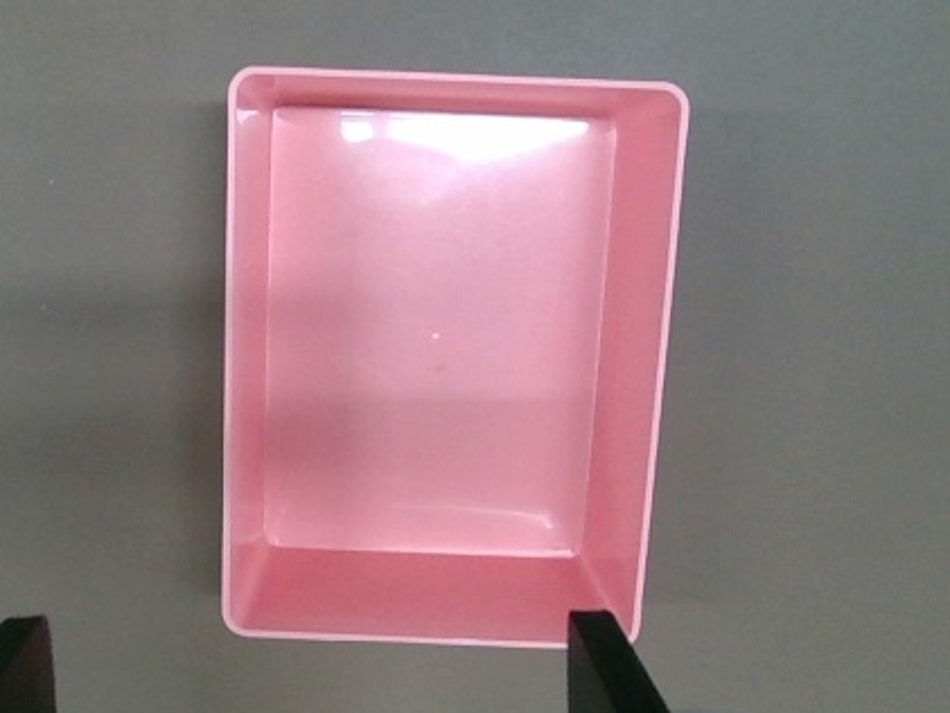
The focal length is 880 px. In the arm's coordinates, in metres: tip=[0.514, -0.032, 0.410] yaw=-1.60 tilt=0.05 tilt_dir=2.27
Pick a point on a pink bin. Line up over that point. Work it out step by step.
Pink bin: pixel (450, 244)
Spot straight below the gripper: (367, 308)
Offset right in the image ≈ 0.053 m
Offset up in the image ≈ 0.041 m
Image right, in the arm's axes = (cos(yaw), sin(yaw)) = (cos(-1.60), sin(-1.60)) = (-0.029, -1.000)
Image up, in the arm's axes = (-sin(yaw), cos(yaw)) = (1.000, -0.029)
Move = offset right · image right + offset up · image up = 0.053 · (-0.029, -1.000) + 0.041 · (1.000, -0.029) = (0.039, -0.054) m
Goal = tip + move = (0.514, -0.032) + (0.039, -0.054) = (0.553, -0.086) m
Distance to move = √(0.039² + (-0.054)²) = 0.067 m
Lined up to begin with (within 0.02 m)? 0.067 ≥ 0.02, so no
